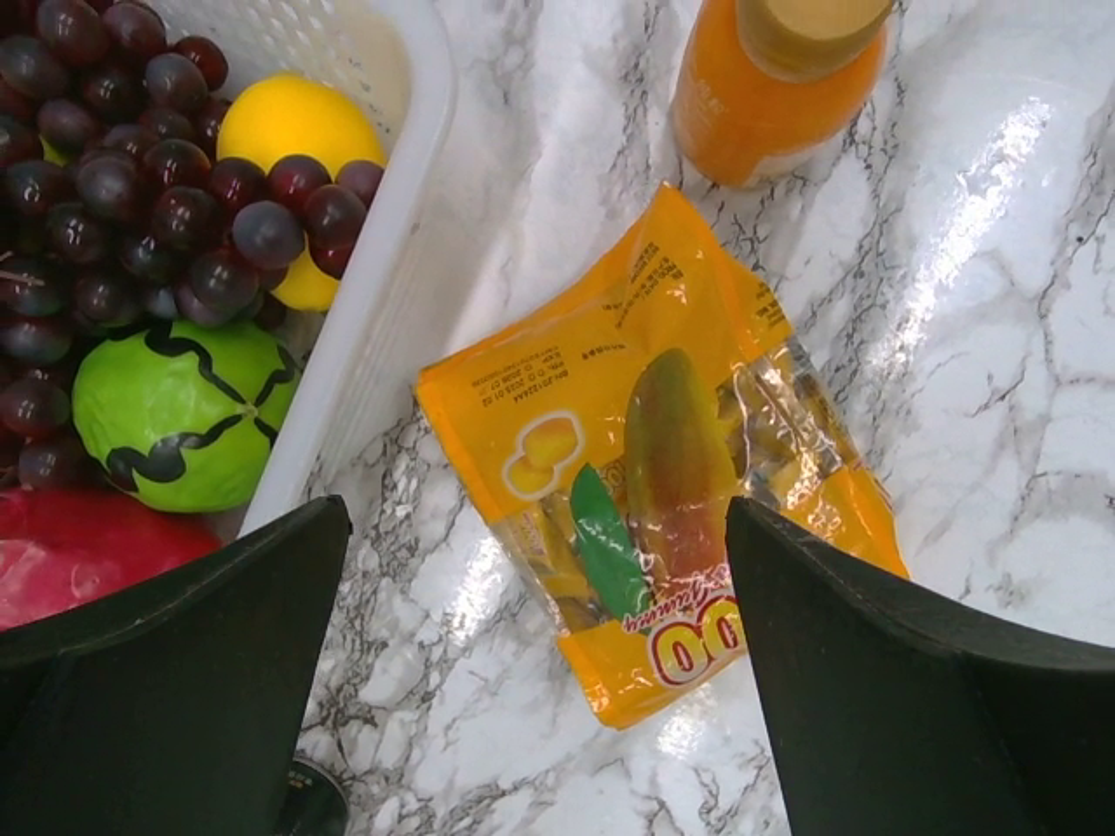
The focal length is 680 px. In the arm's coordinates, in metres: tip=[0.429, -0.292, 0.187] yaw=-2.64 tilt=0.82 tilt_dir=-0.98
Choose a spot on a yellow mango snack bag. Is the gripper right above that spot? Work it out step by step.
Yellow mango snack bag: pixel (601, 427)
Spot straight below the gripper: (569, 465)
Gap right in the image ≈ 0.011 m
Gap up in the image ≈ 0.013 m
Image right, in the arm's axes = (cos(yaw), sin(yaw)) = (cos(-2.64), sin(-2.64)) = (-0.877, -0.481)
Image up, in the arm's axes = (-sin(yaw), cos(yaw)) = (0.481, -0.877)
Move = gap right × image right + gap up × image up = 0.011 × (-0.877, -0.481) + 0.013 × (0.481, -0.877) = (-0.003, -0.017) m
Target = tip + move = (0.429, -0.292) + (-0.003, -0.017) = (0.426, -0.309) m
Length of the move = √((-0.003)² + (-0.017)²) = 0.017 m
Lined up (within 0.02 m)? 0.017 < 0.02, so yes
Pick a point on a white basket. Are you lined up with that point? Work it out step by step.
White basket: pixel (380, 51)
Spot straight below the gripper: (569, 465)
Gap right in the image ≈ -0.058 m
Gap up in the image ≈ 0.135 m
Image right, in the arm's axes = (cos(yaw), sin(yaw)) = (cos(-2.64), sin(-2.64)) = (-0.877, -0.481)
Image up, in the arm's axes = (-sin(yaw), cos(yaw)) = (0.481, -0.877)
Move = gap right × image right + gap up × image up = -0.058 × (-0.877, -0.481) + 0.135 × (0.481, -0.877) = (0.116, -0.090) m
Target = tip + move = (0.429, -0.292) + (0.116, -0.090) = (0.545, -0.382) m
Length of the move = √(0.116² + (-0.090)²) = 0.147 m
Lined up (within 0.02 m)? 0.147 ≥ 0.02, so no
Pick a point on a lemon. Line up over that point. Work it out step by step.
Lemon: pixel (288, 114)
Spot straight below the gripper: (569, 465)
Gap right in the image ≈ -0.098 m
Gap up in the image ≈ 0.123 m
Image right, in the arm's axes = (cos(yaw), sin(yaw)) = (cos(-2.64), sin(-2.64)) = (-0.877, -0.481)
Image up, in the arm's axes = (-sin(yaw), cos(yaw)) = (0.481, -0.877)
Move = gap right × image right + gap up × image up = -0.098 × (-0.877, -0.481) + 0.123 × (0.481, -0.877) = (0.145, -0.061) m
Target = tip + move = (0.429, -0.292) + (0.145, -0.061) = (0.574, -0.353) m
Length of the move = √(0.145² + (-0.061)²) = 0.157 m
Lined up already (within 0.02 m)? 0.157 ≥ 0.02, so no
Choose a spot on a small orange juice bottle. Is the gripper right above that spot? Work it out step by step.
Small orange juice bottle: pixel (779, 74)
Spot straight below the gripper: (569, 465)
Gap right in the image ≈ 0.064 m
Gap up in the image ≈ 0.117 m
Image right, in the arm's axes = (cos(yaw), sin(yaw)) = (cos(-2.64), sin(-2.64)) = (-0.877, -0.481)
Image up, in the arm's axes = (-sin(yaw), cos(yaw)) = (0.481, -0.877)
Move = gap right × image right + gap up × image up = 0.064 × (-0.877, -0.481) + 0.117 × (0.481, -0.877) = (0.000, -0.133) m
Target = tip + move = (0.429, -0.292) + (0.000, -0.133) = (0.429, -0.425) m
Length of the move = √(0.000² + (-0.133)²) = 0.133 m
Lined up (within 0.02 m)? 0.133 ≥ 0.02, so no
